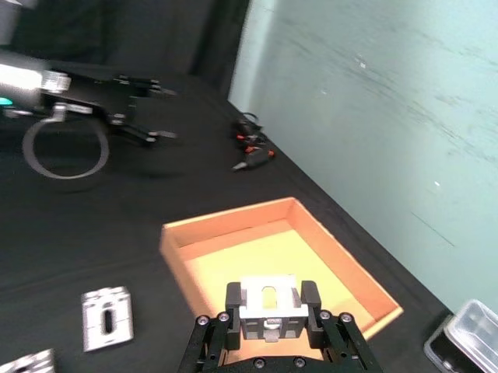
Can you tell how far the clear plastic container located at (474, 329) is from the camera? 33.4 centimeters
